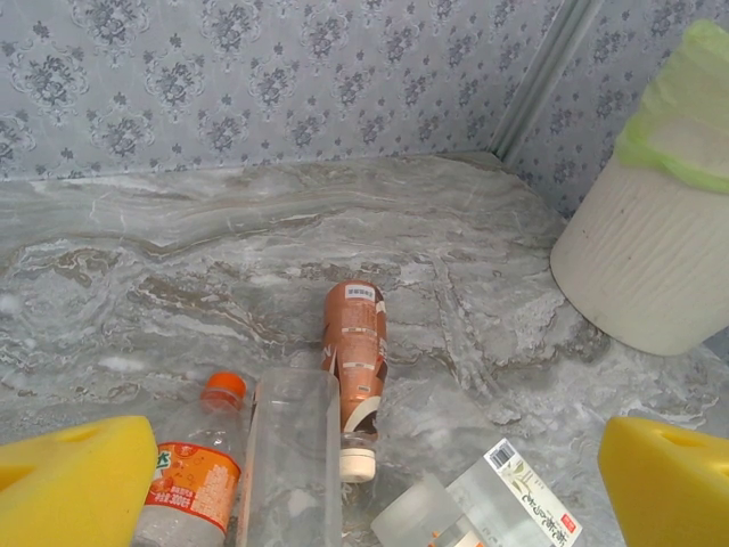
### In an image editor, if I drag the white-labelled bottle at x=501, y=506 horizontally until it overlaps the gripper, which direction, right or left, do I drag?
left

### If the white-labelled bottle at x=501, y=506 were knocked straight sideways toward the closer of the photo's left and right edges, which edge would it head for, left or right?
right

### If you kept only the pixel columns with index below width / 2, would the orange-capped bottle at x=191, y=480 still be visible?
yes

### Suppose the frame were flipped horizontally; would the brown-labelled bottle at x=354, y=359 then be leftward of the orange-capped bottle at x=191, y=480?
yes

